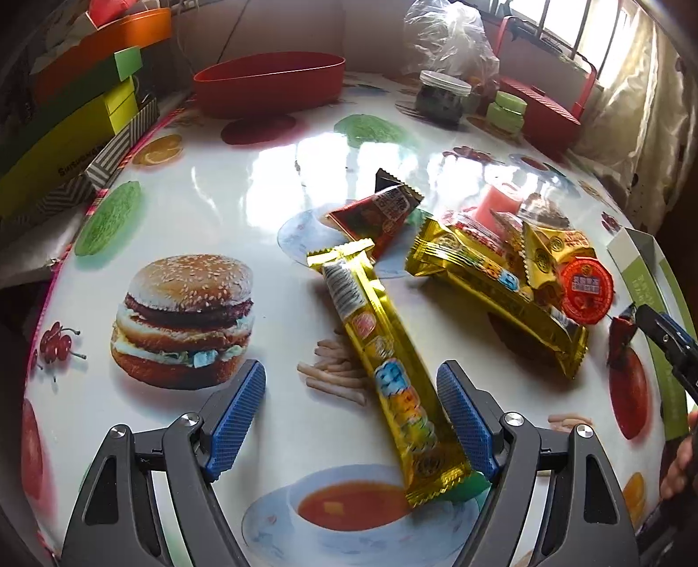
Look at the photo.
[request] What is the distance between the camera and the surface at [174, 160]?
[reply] 21.2 centimetres.
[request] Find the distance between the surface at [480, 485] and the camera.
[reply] 8.4 centimetres.
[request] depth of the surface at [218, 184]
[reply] 19.1 centimetres.
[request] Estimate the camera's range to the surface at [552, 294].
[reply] 13.6 centimetres.
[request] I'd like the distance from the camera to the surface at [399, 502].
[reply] 9.1 centimetres.
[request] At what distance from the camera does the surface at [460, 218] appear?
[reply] 16.1 centimetres.
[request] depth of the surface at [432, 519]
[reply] 8.5 centimetres.
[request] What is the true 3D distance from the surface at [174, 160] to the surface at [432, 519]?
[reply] 34.1 centimetres.
